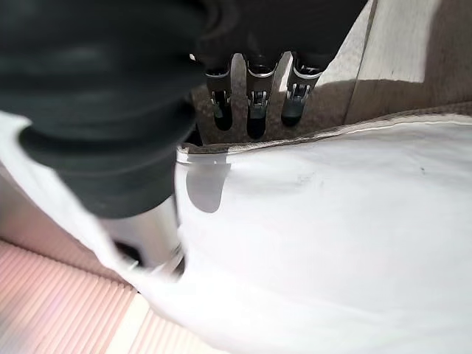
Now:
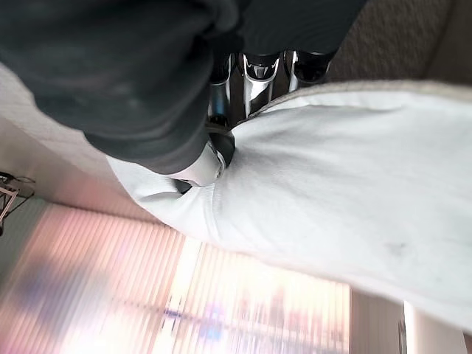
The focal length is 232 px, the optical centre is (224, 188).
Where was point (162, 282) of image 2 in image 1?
[93, 353]
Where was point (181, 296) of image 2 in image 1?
out of view
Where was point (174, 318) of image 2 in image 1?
out of view
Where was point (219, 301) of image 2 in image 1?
out of view
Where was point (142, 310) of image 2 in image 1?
out of view
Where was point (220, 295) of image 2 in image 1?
out of view
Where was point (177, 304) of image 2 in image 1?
out of view
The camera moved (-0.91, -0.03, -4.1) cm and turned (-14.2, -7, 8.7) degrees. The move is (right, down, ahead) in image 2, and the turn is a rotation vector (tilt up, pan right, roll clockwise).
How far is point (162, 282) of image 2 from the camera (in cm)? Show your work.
Same point in image 1: (93, 353)
Lens distortion: small
Without the rotation = (93, 353) rotated by (14.2, 7, -8.7) degrees = (160, 285)
Shift in y = 285 - 282 = 3 px, too small to triangulate
Depth by eye ≈ 180.5 cm
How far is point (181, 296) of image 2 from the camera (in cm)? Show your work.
Same point in image 1: out of view, so can't triangulate
Depth by eye ≈ 176.6 cm
